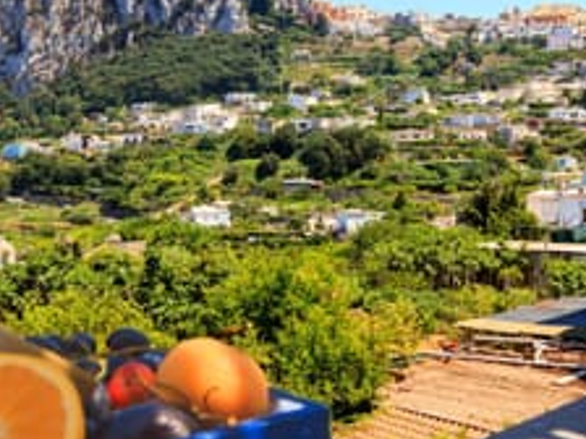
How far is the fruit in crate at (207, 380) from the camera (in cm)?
57.3
